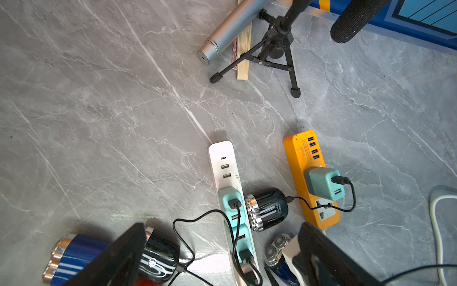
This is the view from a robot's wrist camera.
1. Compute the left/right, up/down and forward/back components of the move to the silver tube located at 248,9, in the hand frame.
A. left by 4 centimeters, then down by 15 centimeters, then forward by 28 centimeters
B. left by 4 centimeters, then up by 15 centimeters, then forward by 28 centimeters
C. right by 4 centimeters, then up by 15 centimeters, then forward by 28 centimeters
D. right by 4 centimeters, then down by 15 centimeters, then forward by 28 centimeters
C.
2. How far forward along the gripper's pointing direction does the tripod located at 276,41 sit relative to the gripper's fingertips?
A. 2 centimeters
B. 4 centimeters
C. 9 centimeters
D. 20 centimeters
D.
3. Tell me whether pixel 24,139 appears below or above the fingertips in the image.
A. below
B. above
B.
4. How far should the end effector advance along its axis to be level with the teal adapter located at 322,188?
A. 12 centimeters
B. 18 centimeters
A.
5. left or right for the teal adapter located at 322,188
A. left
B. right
B.
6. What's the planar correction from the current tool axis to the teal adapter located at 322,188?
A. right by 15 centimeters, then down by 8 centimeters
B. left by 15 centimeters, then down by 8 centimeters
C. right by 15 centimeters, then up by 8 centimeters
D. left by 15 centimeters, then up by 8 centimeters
A.
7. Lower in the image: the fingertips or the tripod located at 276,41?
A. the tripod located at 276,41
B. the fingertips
B.
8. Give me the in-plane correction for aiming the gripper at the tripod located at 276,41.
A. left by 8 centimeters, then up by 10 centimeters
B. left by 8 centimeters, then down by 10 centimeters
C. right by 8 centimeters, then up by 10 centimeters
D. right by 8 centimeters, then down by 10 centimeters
C.
